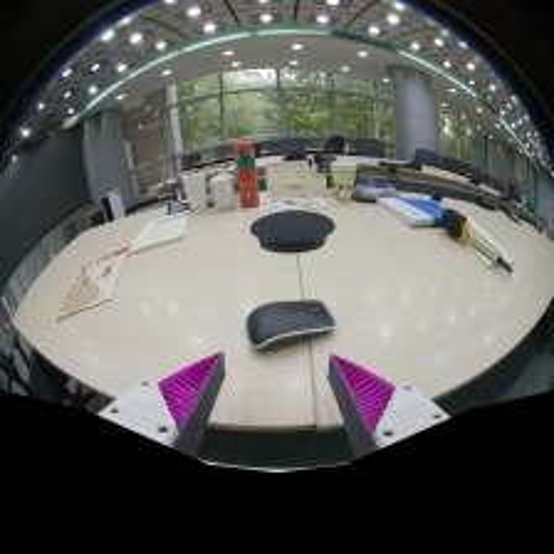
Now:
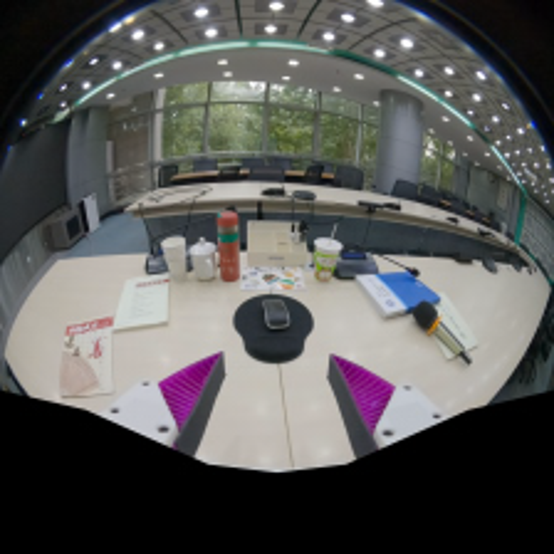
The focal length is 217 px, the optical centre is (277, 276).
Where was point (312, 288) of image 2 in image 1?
[333, 207]
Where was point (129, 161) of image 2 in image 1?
[150, 158]
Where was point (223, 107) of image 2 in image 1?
[238, 97]
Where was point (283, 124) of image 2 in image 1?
[300, 110]
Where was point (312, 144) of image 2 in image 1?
[332, 127]
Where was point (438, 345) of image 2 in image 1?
[474, 252]
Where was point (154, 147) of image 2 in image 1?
[174, 141]
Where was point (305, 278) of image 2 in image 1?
[325, 201]
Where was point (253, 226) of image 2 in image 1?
[272, 166]
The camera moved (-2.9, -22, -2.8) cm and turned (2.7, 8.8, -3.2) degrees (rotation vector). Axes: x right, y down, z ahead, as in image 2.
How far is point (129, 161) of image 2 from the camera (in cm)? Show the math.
In image 1: (150, 158)
Lens distortion: too large to triangulate
Depth by eye: about 387.5 cm
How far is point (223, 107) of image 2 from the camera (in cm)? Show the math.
In image 1: (238, 97)
Lens distortion: too large to triangulate
Depth by eye: about 388.5 cm
